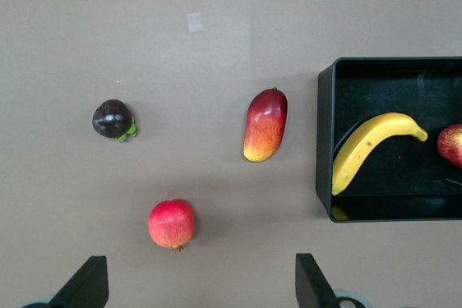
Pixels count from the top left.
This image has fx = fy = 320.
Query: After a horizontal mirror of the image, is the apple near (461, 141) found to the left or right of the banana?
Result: Left
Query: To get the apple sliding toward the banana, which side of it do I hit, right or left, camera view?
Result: Right
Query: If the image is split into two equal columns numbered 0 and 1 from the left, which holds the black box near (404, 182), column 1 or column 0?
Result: Column 1
